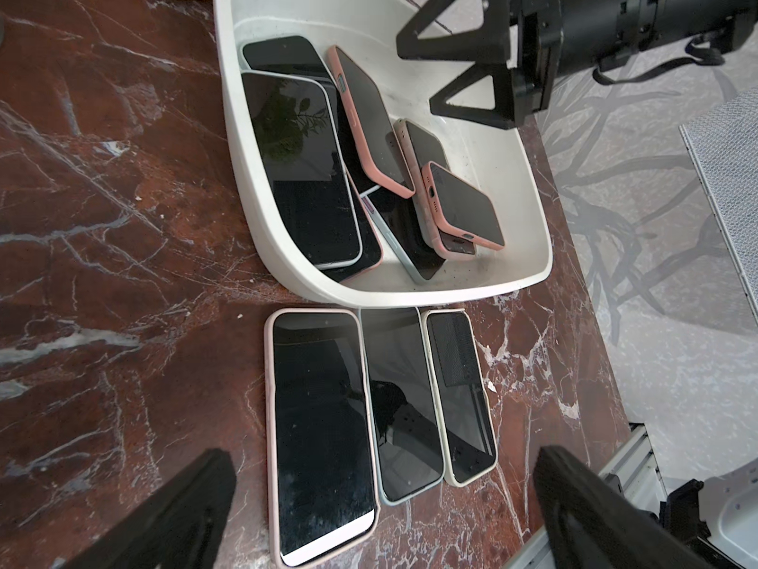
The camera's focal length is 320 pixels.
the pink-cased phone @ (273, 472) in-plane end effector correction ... Left 7 cm / down 10 cm.
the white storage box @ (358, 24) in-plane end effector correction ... Left 2 cm / up 16 cm.
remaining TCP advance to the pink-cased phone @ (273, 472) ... 6 cm.
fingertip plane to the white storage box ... 33 cm.
